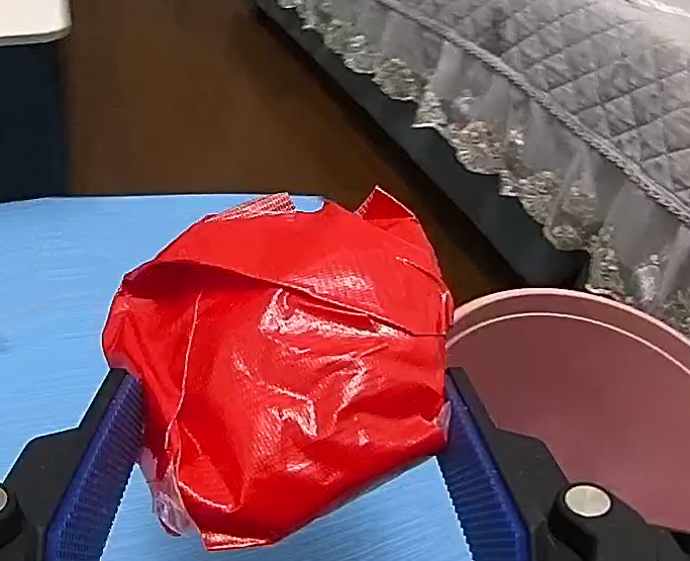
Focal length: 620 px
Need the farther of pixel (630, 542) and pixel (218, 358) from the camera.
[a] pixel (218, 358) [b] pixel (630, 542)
a
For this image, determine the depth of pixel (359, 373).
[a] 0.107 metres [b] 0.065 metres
a
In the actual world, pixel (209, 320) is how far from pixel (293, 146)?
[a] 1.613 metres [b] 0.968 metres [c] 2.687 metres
b
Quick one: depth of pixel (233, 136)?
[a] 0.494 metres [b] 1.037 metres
b
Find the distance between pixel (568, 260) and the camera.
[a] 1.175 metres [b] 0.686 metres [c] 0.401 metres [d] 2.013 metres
b
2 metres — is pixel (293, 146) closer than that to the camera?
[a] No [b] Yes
b
